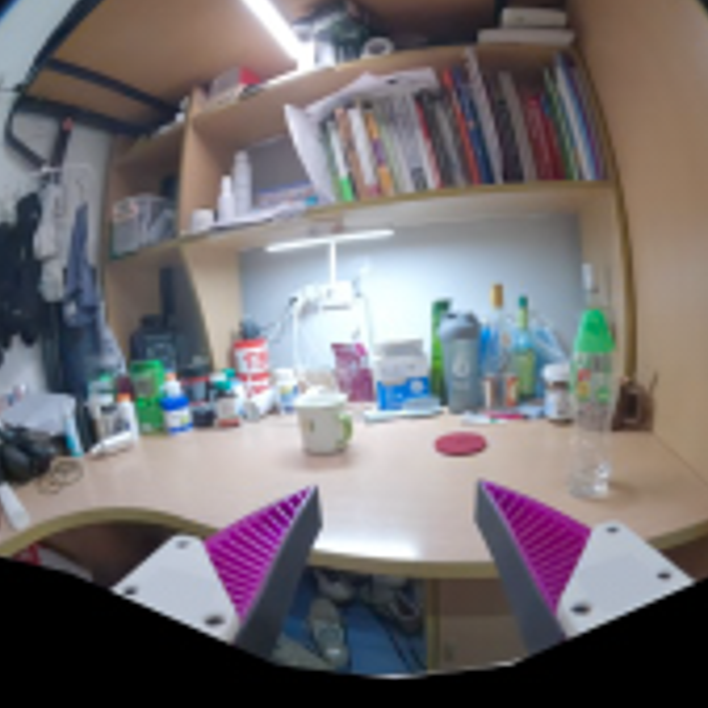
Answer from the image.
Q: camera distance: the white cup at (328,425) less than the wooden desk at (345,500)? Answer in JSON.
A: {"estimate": false}
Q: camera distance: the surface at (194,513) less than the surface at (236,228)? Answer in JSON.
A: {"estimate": true}
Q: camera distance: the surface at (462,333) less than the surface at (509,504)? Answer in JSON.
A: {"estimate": false}
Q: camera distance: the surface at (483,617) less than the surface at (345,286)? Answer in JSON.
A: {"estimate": true}
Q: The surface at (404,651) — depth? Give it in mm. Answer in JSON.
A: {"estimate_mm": 843}
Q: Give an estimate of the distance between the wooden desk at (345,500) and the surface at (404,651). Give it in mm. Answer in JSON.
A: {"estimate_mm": 836}
